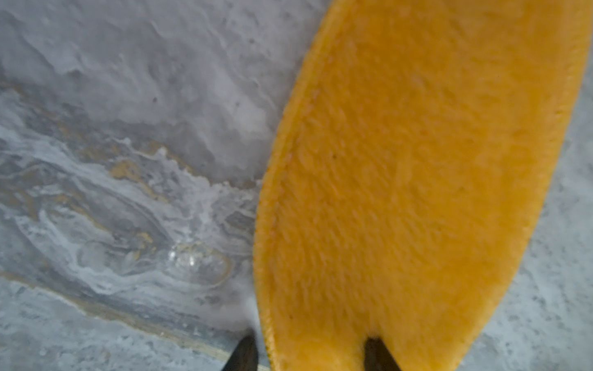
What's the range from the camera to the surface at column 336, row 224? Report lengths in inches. Roughly 3.1 inches
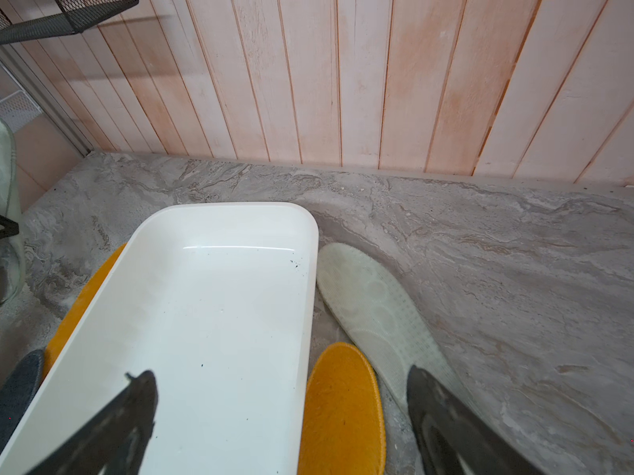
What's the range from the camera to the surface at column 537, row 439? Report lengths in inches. Roughly 9.5 inches
